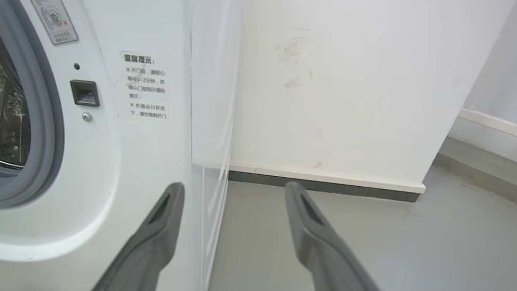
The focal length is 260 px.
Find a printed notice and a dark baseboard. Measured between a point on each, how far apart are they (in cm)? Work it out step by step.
Printed notice: at (145, 75), depth ~ 19.4 cm
Dark baseboard: at (237, 176), depth ~ 97.8 cm
Offset in the image plane ~ 12.1 cm
Depth offset = 97.8 - 19.4 = 78.4 cm
Distance = sqrt(offset in the image plane**2 + depth offset**2) = sqrt(12.1**2 + 78.4**2) = 79.3 cm
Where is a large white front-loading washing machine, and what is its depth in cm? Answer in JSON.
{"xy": [66, 86], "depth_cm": 22.8}
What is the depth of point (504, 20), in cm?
59.8
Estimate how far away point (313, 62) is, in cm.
73.3
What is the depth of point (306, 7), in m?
0.663
